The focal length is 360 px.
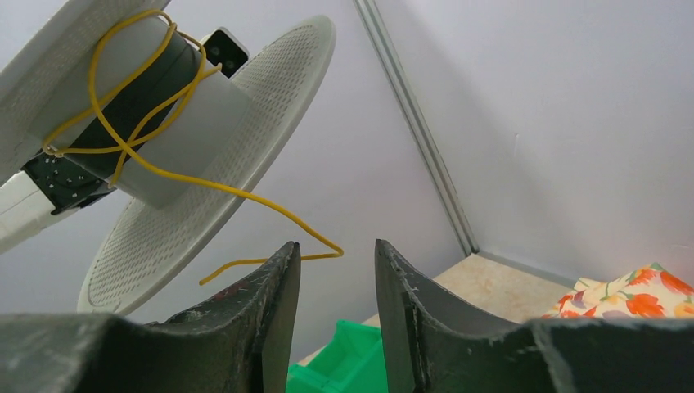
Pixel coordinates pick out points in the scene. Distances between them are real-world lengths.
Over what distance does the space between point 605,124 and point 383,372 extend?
1.475 feet

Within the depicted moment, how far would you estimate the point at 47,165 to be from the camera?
1.127 ft

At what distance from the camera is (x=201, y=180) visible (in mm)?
137

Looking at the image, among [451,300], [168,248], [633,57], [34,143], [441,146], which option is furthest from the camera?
[441,146]

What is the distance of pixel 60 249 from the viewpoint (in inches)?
25.53

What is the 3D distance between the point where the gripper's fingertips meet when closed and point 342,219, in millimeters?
643

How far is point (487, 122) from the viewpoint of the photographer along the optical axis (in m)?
0.627

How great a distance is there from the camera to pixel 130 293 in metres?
0.134

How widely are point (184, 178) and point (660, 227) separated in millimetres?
532

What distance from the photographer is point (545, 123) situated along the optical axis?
0.515 m

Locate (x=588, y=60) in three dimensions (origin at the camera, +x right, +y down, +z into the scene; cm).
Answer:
(28.8, -16.5, 41.8)

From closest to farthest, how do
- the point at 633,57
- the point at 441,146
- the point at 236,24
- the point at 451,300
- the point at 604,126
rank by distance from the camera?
the point at 451,300 < the point at 633,57 < the point at 604,126 < the point at 236,24 < the point at 441,146

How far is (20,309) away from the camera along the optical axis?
637mm

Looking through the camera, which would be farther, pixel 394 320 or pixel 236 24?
pixel 236 24

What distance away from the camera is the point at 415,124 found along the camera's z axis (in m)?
0.808

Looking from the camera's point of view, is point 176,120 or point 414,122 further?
point 414,122

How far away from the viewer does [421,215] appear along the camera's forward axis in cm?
84.2

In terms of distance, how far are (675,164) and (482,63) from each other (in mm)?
301

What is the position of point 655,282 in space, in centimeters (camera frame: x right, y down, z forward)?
(33.0, 8.9, 37.4)

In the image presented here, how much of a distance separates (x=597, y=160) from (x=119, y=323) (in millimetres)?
562

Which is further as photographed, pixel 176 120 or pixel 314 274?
pixel 314 274

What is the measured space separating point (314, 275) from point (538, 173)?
0.484 m

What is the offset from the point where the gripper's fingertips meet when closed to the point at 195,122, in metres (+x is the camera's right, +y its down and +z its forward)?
(-0.063, -0.054, 0.007)

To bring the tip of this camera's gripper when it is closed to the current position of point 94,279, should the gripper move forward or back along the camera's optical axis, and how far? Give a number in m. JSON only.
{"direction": "forward", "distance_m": 0.035}

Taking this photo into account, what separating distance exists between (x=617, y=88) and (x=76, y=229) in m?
0.874

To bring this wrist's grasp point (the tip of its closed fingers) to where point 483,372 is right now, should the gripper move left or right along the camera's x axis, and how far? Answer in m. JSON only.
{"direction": "right", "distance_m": 0.021}

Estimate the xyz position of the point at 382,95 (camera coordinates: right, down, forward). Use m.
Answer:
(0.080, -0.234, 0.799)
